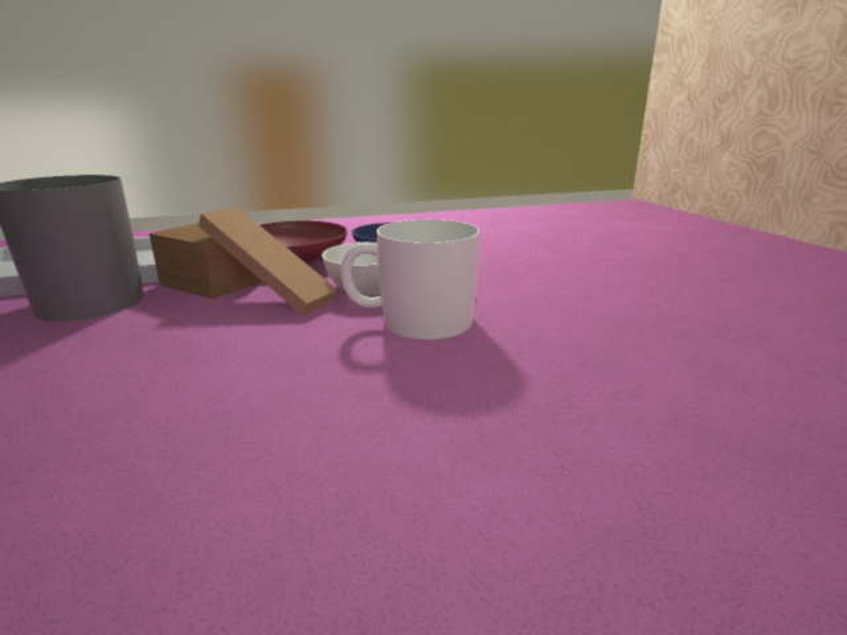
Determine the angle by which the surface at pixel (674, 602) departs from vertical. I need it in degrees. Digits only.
90
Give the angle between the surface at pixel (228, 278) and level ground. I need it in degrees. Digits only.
90
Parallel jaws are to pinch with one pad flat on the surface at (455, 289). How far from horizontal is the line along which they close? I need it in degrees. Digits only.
2
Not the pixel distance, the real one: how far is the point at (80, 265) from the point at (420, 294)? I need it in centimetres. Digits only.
33.1
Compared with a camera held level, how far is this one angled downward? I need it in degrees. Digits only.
23
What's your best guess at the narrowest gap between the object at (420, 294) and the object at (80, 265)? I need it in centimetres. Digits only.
23.5
